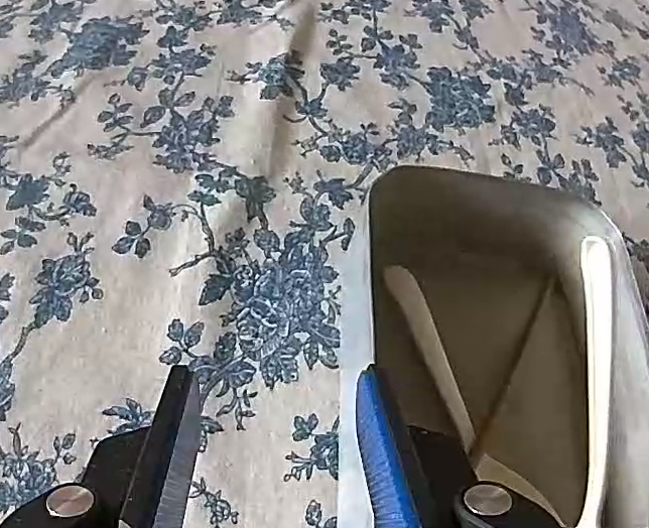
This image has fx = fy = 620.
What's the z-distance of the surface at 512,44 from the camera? 44.7 centimeters
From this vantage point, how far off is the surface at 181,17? 38.4 centimeters
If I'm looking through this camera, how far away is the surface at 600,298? 26.9 centimeters
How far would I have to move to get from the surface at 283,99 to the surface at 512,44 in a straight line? 21.0 centimeters
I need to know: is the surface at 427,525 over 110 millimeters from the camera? No
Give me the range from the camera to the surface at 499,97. 39.8 centimeters
